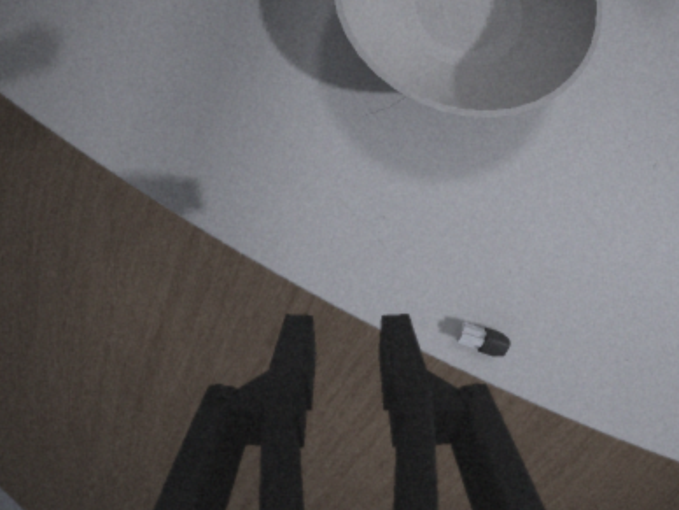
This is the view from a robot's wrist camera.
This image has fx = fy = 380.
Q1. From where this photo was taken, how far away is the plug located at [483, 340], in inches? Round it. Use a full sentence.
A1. The plug located at [483, 340] has a depth from the camera of 8 inches.

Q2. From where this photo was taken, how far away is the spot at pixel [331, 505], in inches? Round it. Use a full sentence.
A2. The spot at pixel [331, 505] has a depth from the camera of 47 inches.

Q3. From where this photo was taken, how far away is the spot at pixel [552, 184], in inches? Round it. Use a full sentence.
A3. The spot at pixel [552, 184] has a depth from the camera of 8 inches.

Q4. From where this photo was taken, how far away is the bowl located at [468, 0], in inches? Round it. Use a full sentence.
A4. The bowl located at [468, 0] has a depth from the camera of 7 inches.

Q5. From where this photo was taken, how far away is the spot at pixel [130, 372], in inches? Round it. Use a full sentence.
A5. The spot at pixel [130, 372] has a depth from the camera of 45 inches.

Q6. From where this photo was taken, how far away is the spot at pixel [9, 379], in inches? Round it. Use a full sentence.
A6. The spot at pixel [9, 379] has a depth from the camera of 56 inches.

